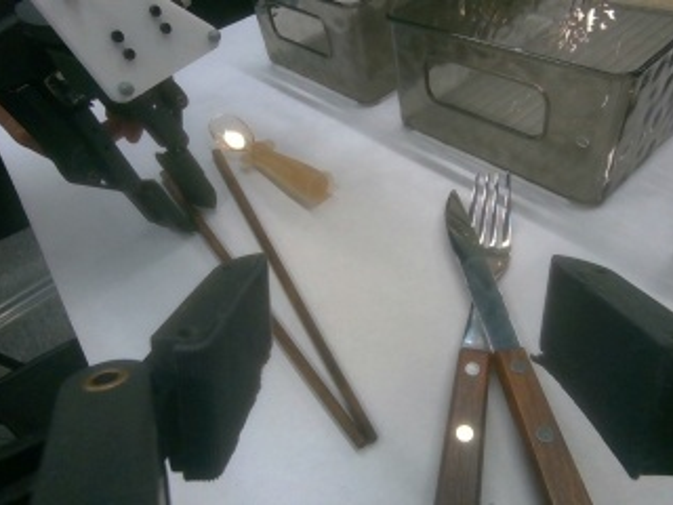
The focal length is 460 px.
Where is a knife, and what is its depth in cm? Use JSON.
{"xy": [524, 396], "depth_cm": 17.1}
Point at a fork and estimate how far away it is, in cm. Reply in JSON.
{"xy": [491, 194], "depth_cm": 26.5}
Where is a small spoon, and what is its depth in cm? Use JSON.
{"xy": [306, 184], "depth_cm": 28.8}
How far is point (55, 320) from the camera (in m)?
1.11
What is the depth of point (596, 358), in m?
0.08
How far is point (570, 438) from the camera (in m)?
0.17
